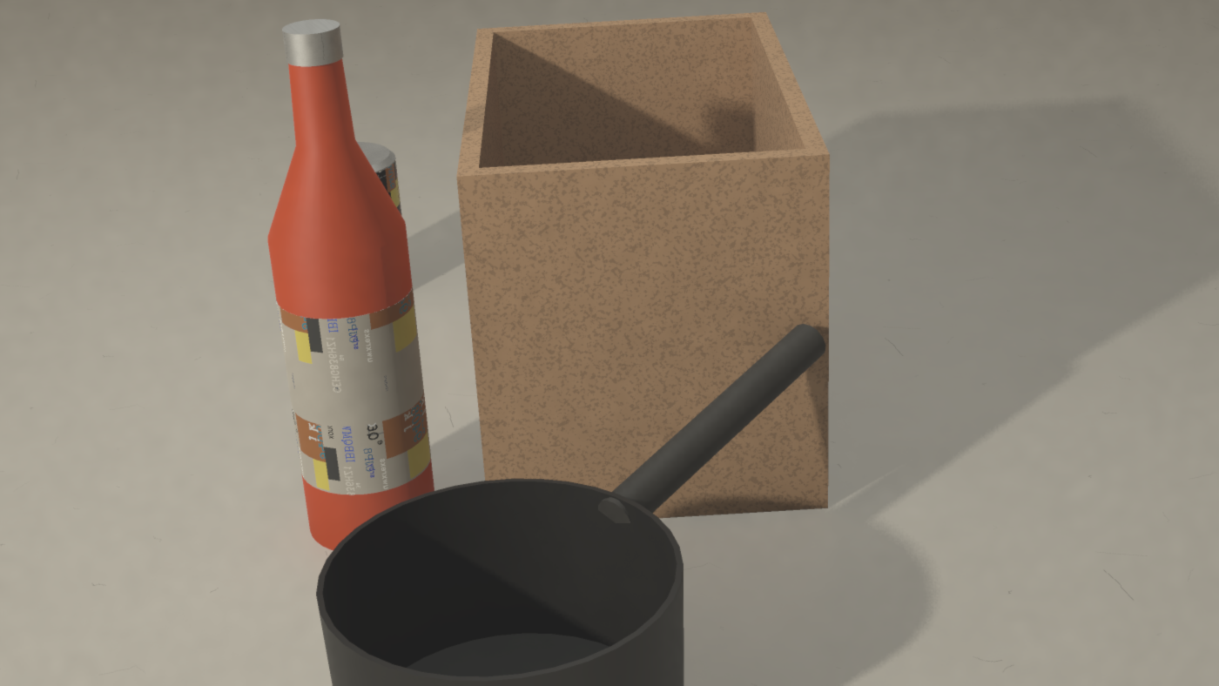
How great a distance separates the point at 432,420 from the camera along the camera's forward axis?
114.5 centimetres

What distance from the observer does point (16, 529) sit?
1045 millimetres

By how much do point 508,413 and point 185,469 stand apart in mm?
246

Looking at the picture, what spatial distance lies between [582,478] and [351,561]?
0.20 meters

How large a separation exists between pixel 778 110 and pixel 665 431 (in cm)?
21.3

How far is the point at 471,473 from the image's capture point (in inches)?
42.50

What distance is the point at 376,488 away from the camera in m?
0.98

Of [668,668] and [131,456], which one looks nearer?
[668,668]

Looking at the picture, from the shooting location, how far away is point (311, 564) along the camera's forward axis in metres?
0.99

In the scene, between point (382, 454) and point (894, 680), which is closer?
point (894, 680)

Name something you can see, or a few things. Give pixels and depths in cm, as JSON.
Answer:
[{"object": "pot", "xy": [535, 568], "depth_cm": 89.6}]

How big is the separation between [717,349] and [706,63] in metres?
0.30

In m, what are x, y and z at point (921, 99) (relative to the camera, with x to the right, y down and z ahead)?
(0.309, -0.241, 1.711)

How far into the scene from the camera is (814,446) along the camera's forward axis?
39.43 inches

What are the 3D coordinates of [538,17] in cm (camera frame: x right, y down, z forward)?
(-8.5, -38.9, 207.0)

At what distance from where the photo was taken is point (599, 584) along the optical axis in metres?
0.89

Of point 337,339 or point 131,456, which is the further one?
point 131,456

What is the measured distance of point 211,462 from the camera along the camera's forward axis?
110.9 centimetres
